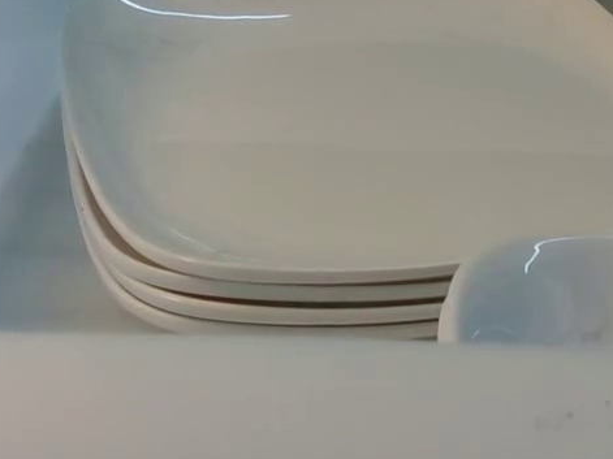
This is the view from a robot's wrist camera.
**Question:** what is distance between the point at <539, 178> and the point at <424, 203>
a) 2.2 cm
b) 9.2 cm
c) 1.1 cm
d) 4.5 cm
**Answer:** d) 4.5 cm

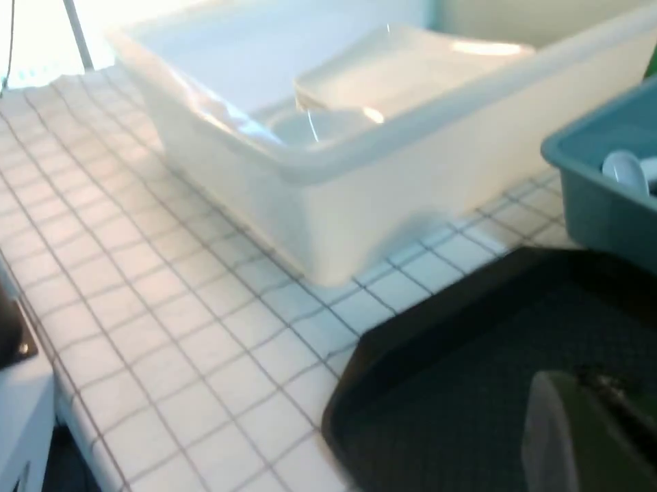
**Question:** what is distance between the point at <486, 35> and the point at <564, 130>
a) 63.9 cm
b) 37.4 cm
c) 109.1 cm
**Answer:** b) 37.4 cm

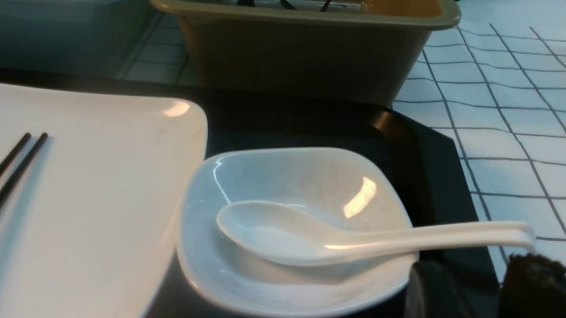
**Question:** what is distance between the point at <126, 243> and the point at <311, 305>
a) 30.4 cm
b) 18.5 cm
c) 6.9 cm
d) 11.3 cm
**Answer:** d) 11.3 cm

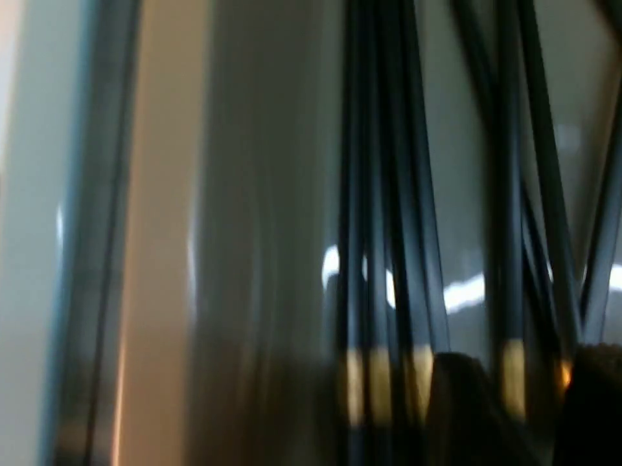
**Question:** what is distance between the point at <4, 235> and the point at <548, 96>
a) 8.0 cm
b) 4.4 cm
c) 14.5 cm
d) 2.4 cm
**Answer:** c) 14.5 cm

